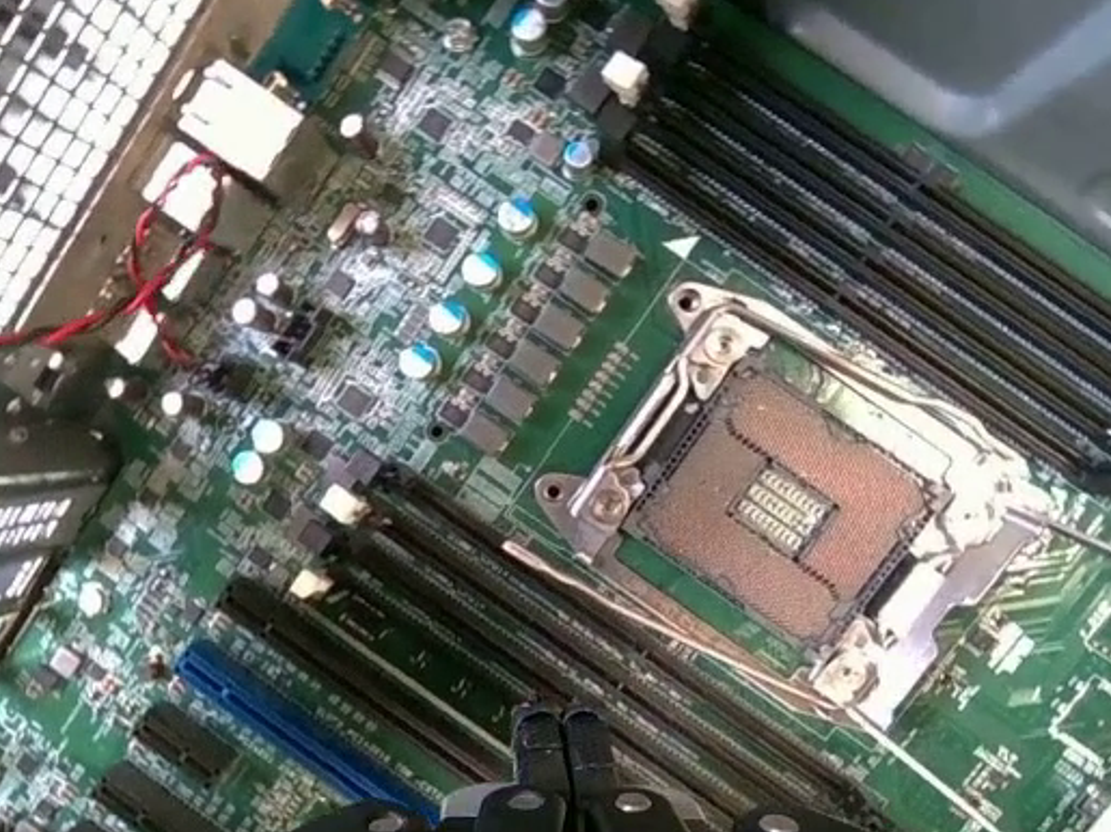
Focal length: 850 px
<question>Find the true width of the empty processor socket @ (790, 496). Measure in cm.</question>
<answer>5.8 centimeters</answer>
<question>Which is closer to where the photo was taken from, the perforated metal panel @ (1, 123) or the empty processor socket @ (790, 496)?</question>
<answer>the perforated metal panel</answer>
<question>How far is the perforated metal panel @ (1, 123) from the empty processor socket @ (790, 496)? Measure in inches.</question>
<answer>7.1 inches</answer>
